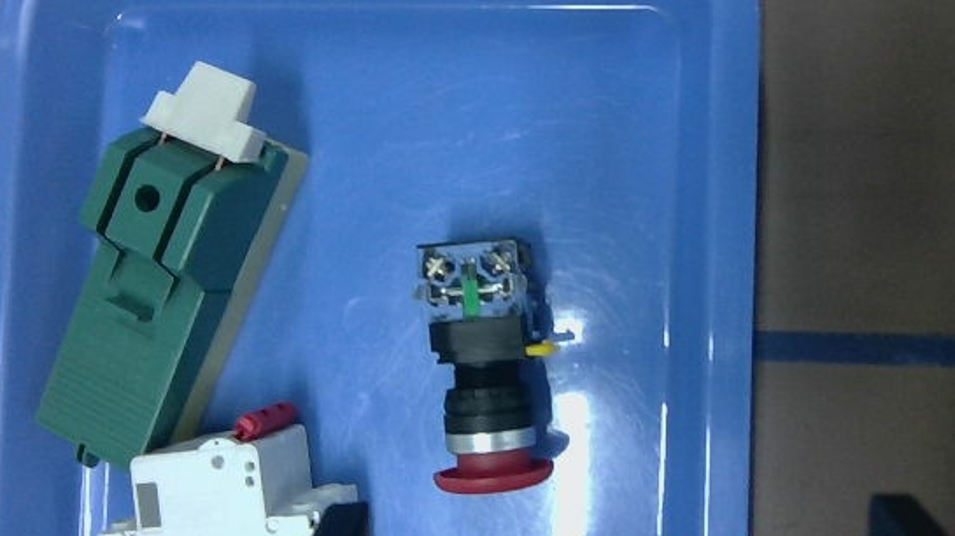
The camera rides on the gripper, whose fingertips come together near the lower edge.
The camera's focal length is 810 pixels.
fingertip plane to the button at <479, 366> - 3.9in.
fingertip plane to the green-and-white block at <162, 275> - 4.4in.
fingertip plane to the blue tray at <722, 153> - 3.8in.
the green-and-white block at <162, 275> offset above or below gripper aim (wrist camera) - Up by 1.1in.
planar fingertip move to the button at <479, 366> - Left by 1.4in, up by 0.1in.
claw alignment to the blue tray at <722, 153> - Right by 1.6in, up by 2.7in.
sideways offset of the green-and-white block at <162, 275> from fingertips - Left by 5.6in.
